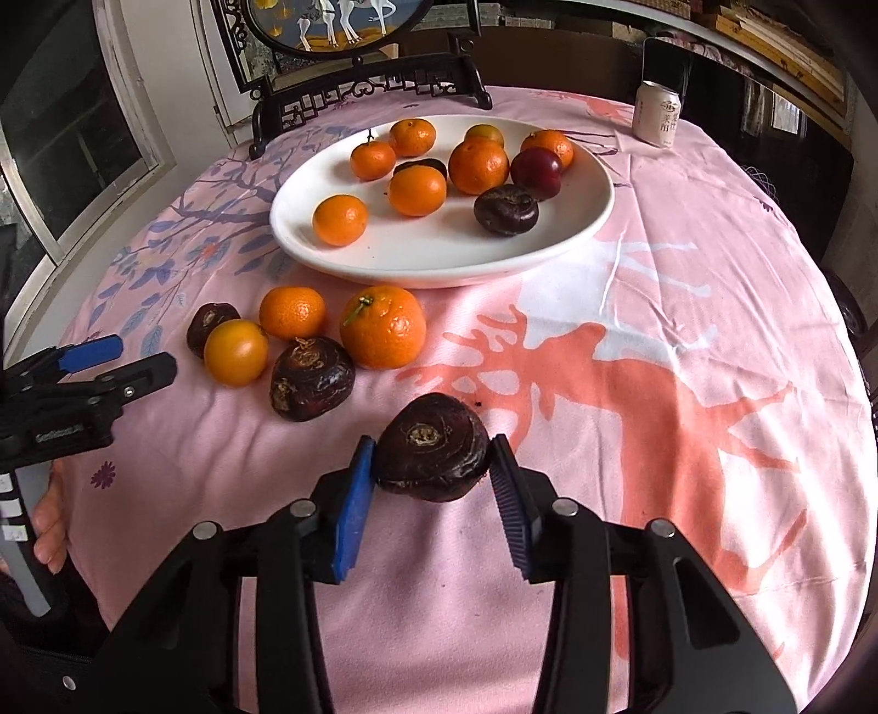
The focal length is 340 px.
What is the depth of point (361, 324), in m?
0.142
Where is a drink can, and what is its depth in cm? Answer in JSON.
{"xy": [657, 110], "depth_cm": 27.1}
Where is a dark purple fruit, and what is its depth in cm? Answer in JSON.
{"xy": [431, 455], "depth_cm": 11.0}
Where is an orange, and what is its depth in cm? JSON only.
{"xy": [382, 328], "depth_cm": 14.2}
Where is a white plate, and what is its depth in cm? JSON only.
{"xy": [443, 249], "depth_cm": 20.1}
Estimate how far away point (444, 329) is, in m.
0.173
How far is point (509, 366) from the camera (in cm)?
15.8
